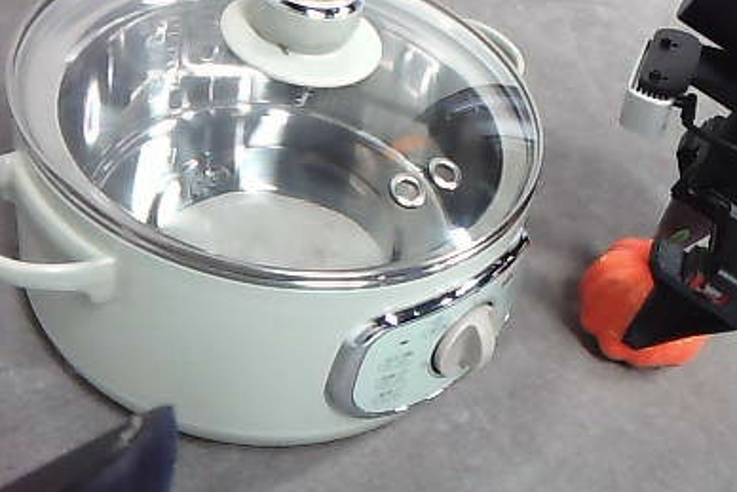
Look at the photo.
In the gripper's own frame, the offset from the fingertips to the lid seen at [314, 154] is 93 millimeters to the left, 51 millimeters down and 387 millimeters forward.
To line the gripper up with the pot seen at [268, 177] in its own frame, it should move 122 millimeters to the left and 67 millimeters down.
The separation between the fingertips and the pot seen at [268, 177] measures 415 millimeters.
